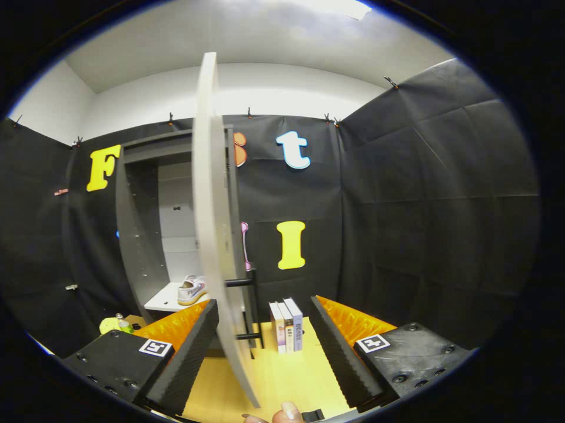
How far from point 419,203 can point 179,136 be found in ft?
3.01

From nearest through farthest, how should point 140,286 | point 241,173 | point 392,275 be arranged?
point 140,286 → point 392,275 → point 241,173

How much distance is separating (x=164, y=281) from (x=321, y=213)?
886mm

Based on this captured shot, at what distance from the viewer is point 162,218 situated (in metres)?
0.70

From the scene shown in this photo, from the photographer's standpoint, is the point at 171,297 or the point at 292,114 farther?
the point at 292,114

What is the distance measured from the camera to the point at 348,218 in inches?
42.02

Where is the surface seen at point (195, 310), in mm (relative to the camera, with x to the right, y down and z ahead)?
(-63, 85, 115)

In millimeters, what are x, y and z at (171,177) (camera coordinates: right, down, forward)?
(-469, -173, 717)

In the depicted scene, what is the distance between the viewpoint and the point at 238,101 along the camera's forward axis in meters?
1.00

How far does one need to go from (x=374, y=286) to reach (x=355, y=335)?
974 mm

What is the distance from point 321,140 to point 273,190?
466 mm

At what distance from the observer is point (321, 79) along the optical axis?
113.1 centimetres

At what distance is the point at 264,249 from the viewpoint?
39.60 inches

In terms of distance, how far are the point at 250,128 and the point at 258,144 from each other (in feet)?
0.41

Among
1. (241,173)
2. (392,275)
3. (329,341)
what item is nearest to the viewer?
(329,341)

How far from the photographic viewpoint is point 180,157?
569mm

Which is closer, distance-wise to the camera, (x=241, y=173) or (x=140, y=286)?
(x=140, y=286)

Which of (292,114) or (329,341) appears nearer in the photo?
(329,341)

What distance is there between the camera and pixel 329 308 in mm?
121

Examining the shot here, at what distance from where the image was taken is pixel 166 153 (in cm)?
47.5

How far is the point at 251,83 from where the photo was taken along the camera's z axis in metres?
1.01

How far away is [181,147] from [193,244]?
45.6 centimetres

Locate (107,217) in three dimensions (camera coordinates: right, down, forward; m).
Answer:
(-0.942, 0.025, 0.724)
